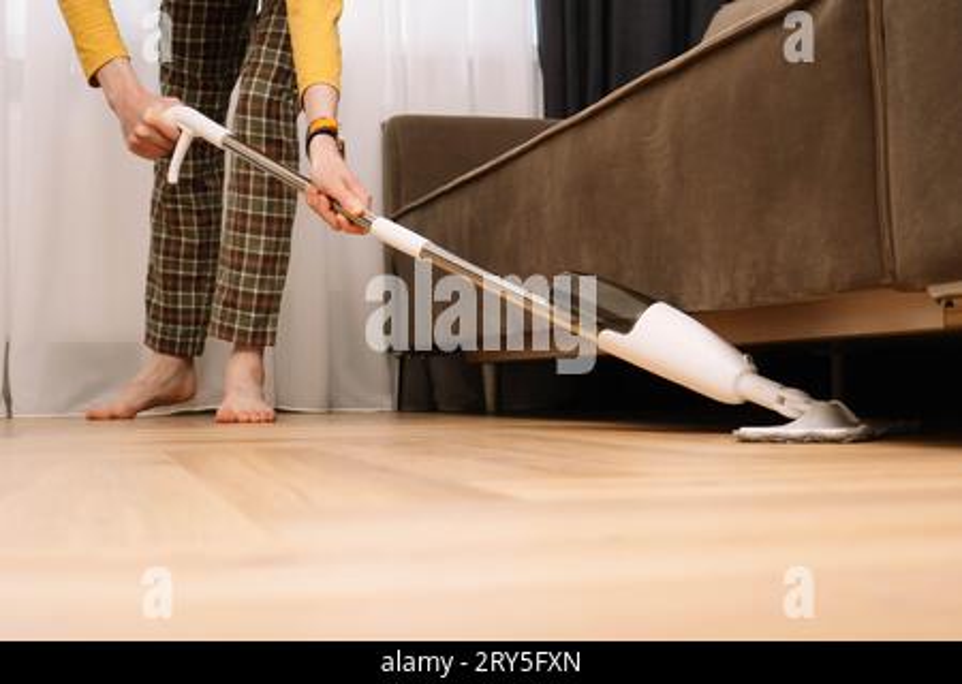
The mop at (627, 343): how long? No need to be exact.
1.2 metres

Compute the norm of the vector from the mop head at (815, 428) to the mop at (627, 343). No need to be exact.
0.3 metres

